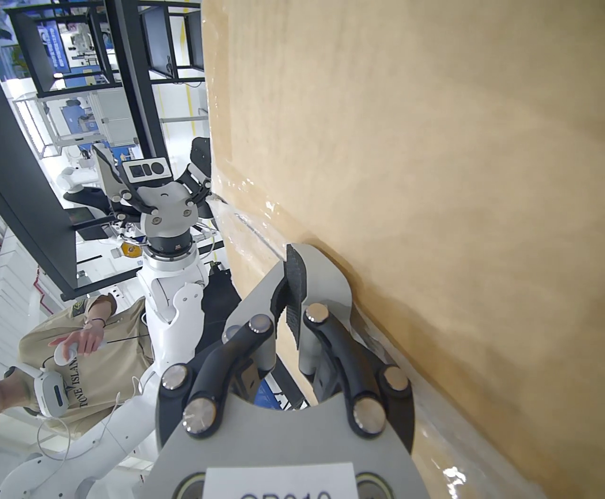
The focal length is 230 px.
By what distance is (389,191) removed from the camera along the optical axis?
0.261 feet

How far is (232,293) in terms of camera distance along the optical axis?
0.855 m

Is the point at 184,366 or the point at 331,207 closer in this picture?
the point at 184,366

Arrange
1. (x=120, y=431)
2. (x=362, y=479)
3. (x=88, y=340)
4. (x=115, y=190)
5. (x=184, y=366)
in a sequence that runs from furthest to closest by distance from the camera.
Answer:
(x=88, y=340) > (x=120, y=431) > (x=115, y=190) > (x=184, y=366) > (x=362, y=479)

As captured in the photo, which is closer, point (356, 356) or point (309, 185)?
point (356, 356)

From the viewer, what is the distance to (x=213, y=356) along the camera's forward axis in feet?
0.231

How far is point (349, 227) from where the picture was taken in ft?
0.329

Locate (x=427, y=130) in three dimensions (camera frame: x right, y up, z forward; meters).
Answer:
(0.038, 0.032, 0.064)

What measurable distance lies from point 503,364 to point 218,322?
871 mm

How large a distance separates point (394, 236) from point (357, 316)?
48 millimetres

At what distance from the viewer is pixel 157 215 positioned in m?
0.275

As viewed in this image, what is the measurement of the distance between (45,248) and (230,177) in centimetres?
62.2

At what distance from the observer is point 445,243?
0.229 ft

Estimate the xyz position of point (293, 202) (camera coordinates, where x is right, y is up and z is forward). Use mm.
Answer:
(-2, 22, 126)

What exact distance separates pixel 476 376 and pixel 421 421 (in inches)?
1.43

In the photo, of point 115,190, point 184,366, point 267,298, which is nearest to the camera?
point 184,366

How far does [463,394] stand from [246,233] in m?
0.158

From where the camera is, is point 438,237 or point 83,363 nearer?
point 438,237

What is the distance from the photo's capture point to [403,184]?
7.5cm

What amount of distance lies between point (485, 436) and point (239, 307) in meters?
0.104

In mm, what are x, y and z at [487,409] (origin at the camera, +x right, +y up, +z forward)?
(66, -58, 72)

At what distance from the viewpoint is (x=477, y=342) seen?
70 mm

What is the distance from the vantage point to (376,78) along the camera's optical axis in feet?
0.230
